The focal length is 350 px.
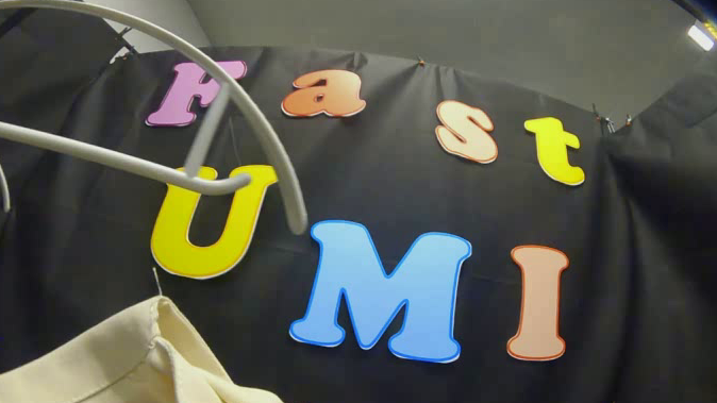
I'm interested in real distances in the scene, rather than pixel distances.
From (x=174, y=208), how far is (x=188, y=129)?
0.907 feet

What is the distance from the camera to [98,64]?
935mm

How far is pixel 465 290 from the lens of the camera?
0.667 meters

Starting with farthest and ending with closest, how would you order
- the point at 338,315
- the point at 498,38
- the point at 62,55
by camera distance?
the point at 498,38
the point at 62,55
the point at 338,315

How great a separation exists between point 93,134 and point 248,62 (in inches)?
21.79

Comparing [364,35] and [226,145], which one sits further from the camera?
[364,35]

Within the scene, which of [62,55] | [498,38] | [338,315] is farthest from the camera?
[498,38]

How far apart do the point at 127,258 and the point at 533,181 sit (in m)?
1.018

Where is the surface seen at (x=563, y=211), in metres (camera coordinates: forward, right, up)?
(0.790, 0.542, 0.000)

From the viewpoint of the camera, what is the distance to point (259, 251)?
0.681 metres

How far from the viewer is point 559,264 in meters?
0.712

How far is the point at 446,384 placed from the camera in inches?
22.38

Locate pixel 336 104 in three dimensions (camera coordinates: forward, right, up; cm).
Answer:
(90.7, -5.0, 30.3)

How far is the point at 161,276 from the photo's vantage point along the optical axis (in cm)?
62.5

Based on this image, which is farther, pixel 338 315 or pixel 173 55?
pixel 173 55

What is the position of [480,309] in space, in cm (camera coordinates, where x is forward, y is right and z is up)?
(64.8, 26.2, -24.1)

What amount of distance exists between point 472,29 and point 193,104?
205.4cm

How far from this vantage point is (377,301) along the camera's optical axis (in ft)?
2.114

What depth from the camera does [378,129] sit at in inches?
34.23

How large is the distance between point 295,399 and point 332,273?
29.4 cm

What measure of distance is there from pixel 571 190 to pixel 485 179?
0.920 ft

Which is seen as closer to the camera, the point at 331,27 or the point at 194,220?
the point at 194,220

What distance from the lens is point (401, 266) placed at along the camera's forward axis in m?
0.684
